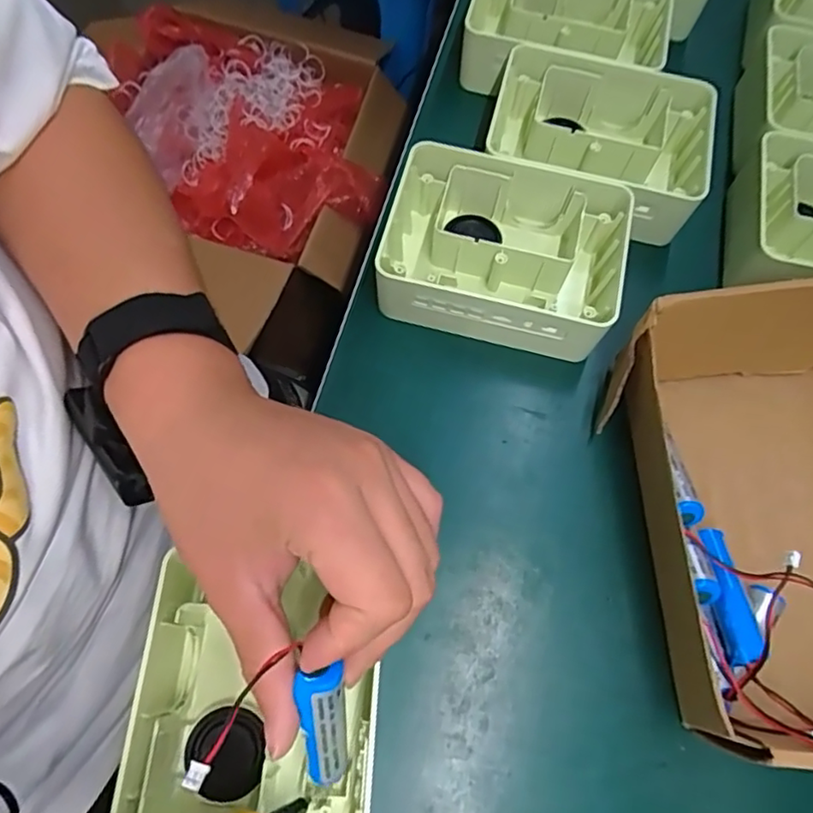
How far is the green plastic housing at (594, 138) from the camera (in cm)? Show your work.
Endpoints: (490, 122), (712, 170)
Actual span ~ 15.6 cm
Span in the image = sqrt((712 - 490)**2 + (170 - 122)**2) = 227 px
Focal length ~ 610 px
Depth = focal length * actual span / span in the image = 610 * 15.6 / 227 = 41.9 cm
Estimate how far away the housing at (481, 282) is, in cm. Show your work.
Endpoints: (386, 222), (623, 279)
Actual span ~ 15.4 cm
Span in the image = sqrt((623 - 386)**2 + (279 - 222)**2) = 244 px
Depth = focal length * actual span / span in the image = 610 * 15.4 / 244 = 38.5 cm
